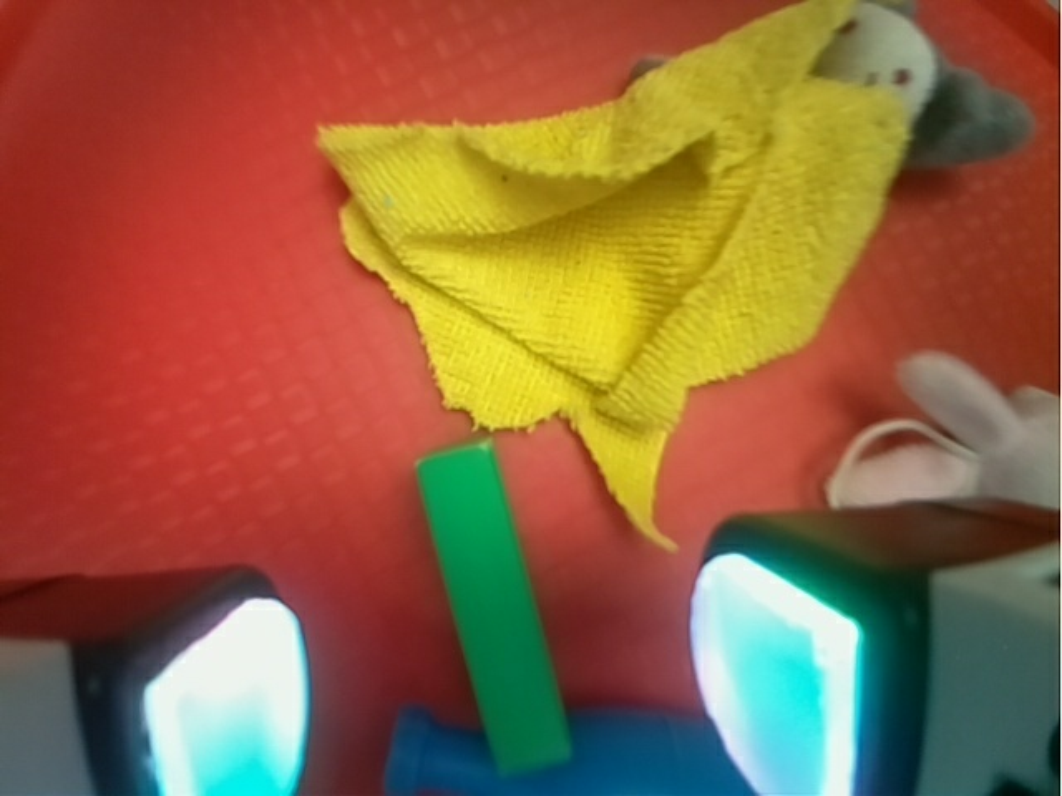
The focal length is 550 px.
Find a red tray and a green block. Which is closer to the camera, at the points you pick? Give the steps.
Red tray: pixel (219, 397), depth ≈ 12.6 cm
Green block: pixel (462, 490), depth ≈ 10.2 cm
Comparison: 10.2 < 12.6
Closer: green block
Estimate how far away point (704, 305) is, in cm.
10.0
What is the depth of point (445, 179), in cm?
10.3
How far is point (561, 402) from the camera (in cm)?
12.3
